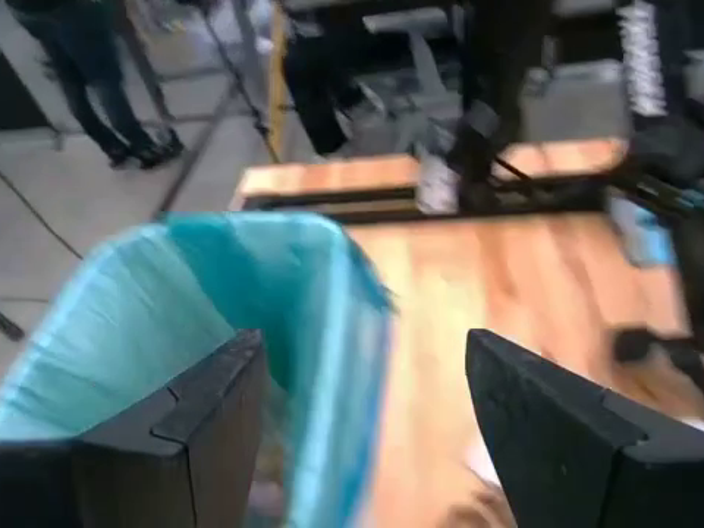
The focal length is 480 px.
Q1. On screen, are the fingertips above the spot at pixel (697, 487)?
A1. Yes

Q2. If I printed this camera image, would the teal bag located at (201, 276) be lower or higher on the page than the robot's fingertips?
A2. Higher

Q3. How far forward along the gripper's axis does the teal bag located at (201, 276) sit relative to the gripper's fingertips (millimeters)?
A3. Approximately 230 mm

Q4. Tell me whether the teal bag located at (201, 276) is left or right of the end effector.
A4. Left

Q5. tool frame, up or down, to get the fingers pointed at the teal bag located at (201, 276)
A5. Down

